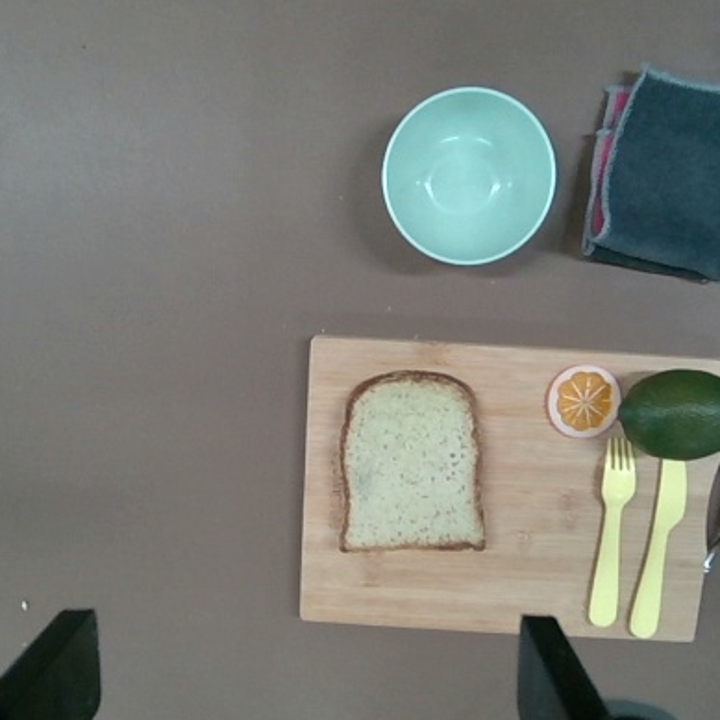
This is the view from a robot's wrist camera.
If the green bowl at column 471, row 156 gets towed away from the middle of the image, which side goes last, left or right?

Left

Which vertical rule-of-thirds line is the cutting board at column 539, row 474 nearer to: left or right?

Right

